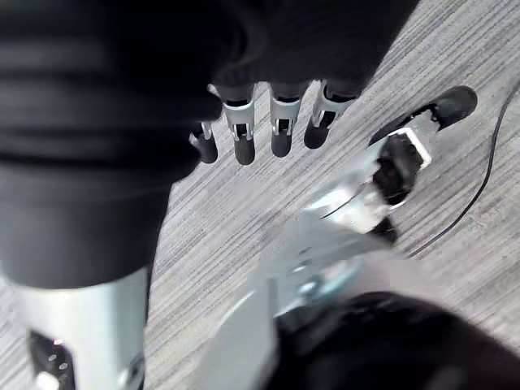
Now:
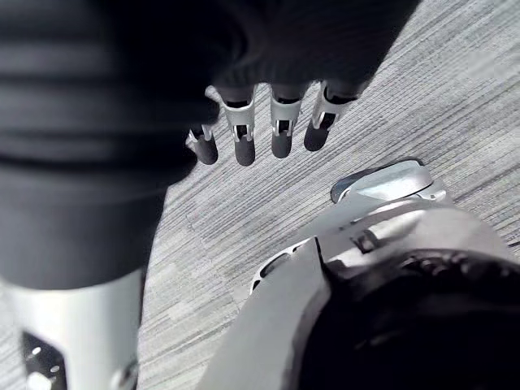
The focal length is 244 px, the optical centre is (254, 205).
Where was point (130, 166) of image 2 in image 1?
on the gripper
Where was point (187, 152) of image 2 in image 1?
on the gripper
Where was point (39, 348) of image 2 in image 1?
on the gripper
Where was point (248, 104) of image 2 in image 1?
on the gripper
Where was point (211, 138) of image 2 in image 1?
on the gripper
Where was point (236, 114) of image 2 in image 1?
on the gripper
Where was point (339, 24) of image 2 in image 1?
on the gripper
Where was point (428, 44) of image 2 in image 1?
hidden
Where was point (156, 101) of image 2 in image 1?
on the gripper
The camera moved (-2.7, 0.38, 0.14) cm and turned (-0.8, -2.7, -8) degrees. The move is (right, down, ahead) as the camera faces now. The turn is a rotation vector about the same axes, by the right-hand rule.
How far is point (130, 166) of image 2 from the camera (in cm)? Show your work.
Match in image 1: it moves with the camera, so can't triangulate
Estimated depth ≈ 5.6 cm
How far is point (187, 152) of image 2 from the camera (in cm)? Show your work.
Match in image 1: it moves with the camera, so can't triangulate
Estimated depth ≈ 6.7 cm
